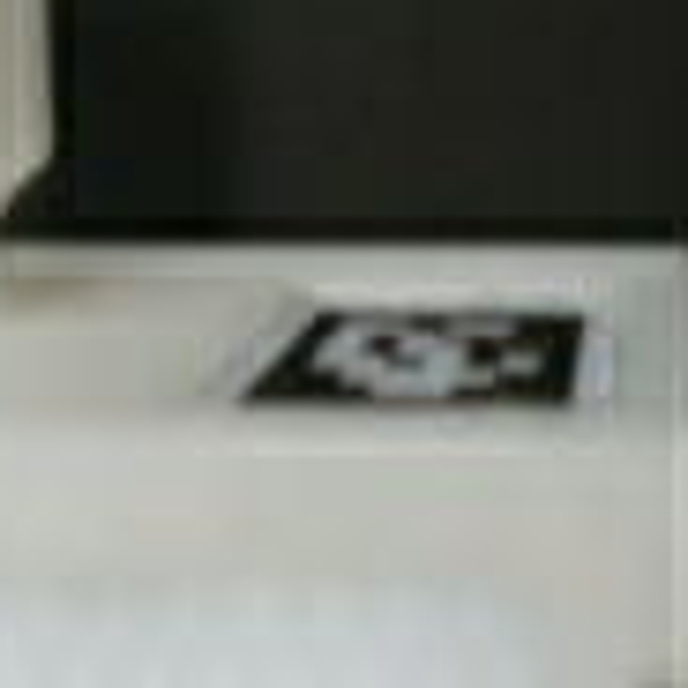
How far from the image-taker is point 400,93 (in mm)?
104

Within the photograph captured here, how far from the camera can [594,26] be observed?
0.325 feet

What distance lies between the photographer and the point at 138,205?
4.38 inches

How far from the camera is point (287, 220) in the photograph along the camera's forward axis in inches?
4.24

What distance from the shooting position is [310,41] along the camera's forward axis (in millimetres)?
106

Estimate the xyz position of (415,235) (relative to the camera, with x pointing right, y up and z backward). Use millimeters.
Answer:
(6, 5, -105)

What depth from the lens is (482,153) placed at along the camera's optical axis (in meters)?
0.103

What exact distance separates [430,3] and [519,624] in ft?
0.104

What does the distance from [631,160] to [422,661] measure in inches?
1.24

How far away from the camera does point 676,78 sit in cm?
9.8

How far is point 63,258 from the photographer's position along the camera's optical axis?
4.31 inches

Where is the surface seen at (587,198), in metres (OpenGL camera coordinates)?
(0.021, 0.007, -0.101)

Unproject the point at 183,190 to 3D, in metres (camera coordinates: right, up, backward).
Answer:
(-0.014, 0.008, -0.110)

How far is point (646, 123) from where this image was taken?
0.325 feet
